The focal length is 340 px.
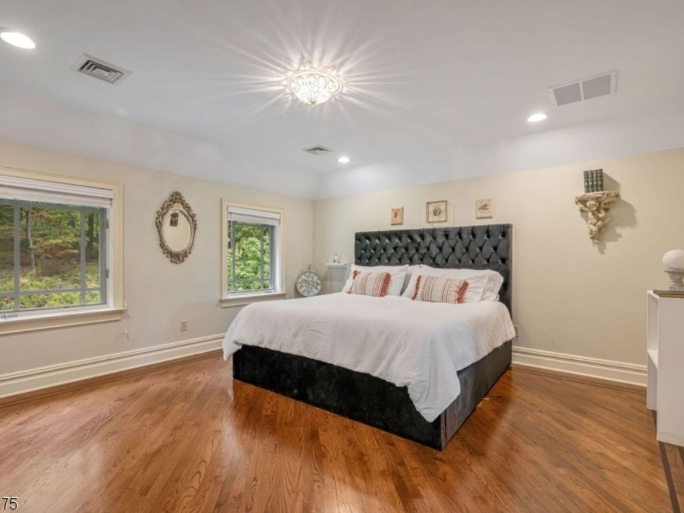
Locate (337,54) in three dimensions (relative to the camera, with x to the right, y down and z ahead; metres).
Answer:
(-0.03, -1.30, 2.18)

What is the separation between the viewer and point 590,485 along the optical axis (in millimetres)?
1787

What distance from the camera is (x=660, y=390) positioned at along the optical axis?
1.94 meters

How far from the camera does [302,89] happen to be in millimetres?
2471

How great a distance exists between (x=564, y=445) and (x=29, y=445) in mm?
3370

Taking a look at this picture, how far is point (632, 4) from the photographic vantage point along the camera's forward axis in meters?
1.77

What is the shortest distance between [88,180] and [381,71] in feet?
9.54

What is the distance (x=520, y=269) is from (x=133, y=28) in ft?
13.1

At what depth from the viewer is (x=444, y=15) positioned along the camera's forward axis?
72.5 inches

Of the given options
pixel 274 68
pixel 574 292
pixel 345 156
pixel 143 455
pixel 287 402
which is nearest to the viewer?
pixel 143 455

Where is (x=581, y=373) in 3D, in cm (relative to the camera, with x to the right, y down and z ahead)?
(241, 118, 345)

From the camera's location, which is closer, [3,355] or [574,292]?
[3,355]

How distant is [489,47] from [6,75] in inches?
131

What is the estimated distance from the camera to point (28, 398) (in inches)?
109

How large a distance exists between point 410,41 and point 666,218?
2881 millimetres

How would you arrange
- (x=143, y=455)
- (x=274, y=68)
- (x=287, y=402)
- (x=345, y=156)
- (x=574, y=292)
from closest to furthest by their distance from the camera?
(x=143, y=455) < (x=274, y=68) < (x=287, y=402) < (x=574, y=292) < (x=345, y=156)

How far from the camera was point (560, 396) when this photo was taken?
2.96 meters

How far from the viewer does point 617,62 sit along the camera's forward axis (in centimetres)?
231

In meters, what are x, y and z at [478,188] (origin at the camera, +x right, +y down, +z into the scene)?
(1.64, -0.82, 4.11)

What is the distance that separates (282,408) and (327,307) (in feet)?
2.85

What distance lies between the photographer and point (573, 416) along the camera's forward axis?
258 cm

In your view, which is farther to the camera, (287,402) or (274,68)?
(287,402)

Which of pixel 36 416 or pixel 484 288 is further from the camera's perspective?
pixel 484 288
